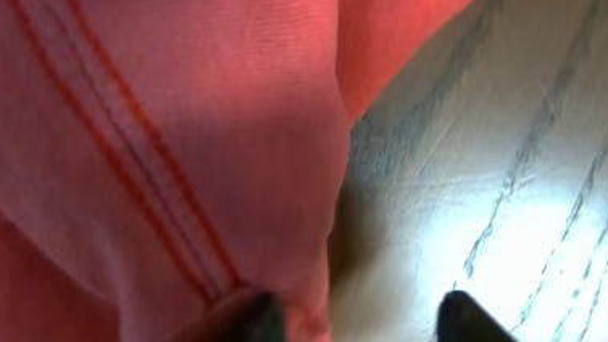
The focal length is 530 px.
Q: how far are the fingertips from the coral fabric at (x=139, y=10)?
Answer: 0.064 metres
